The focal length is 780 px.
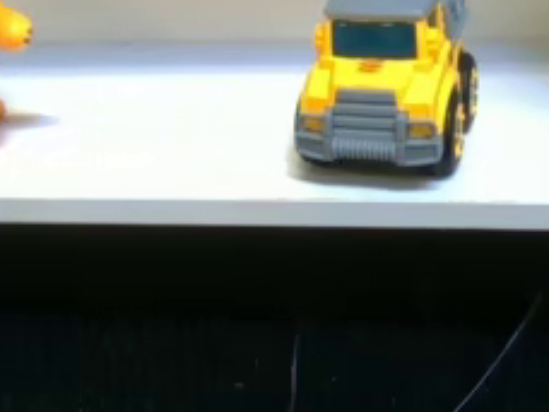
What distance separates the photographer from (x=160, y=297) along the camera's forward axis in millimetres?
417

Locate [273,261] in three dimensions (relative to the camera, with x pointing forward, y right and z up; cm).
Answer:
(43.7, 0.0, -3.1)

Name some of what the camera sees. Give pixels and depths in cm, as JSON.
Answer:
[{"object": "yellow truck", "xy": [388, 68], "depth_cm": 30.0}]

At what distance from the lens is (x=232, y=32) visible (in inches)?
19.25

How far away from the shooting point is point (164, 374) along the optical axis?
0.362m

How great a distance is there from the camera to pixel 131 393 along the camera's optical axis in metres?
0.353

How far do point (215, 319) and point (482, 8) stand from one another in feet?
0.764

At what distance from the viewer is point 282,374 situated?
0.352 metres

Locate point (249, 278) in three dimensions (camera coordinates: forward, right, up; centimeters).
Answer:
(42.5, -1.3, -4.0)

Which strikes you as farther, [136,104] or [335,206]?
[136,104]

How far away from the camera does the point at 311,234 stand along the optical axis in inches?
18.03

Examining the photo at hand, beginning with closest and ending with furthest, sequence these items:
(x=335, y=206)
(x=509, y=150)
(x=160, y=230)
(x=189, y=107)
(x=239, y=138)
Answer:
(x=335, y=206) → (x=509, y=150) → (x=239, y=138) → (x=189, y=107) → (x=160, y=230)

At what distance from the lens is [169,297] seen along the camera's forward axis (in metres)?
0.416

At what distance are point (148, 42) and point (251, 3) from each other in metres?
0.071

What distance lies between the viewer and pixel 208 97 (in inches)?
16.08

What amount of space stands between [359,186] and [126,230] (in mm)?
215

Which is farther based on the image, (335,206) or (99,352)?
(99,352)

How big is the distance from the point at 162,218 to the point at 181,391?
0.084 m
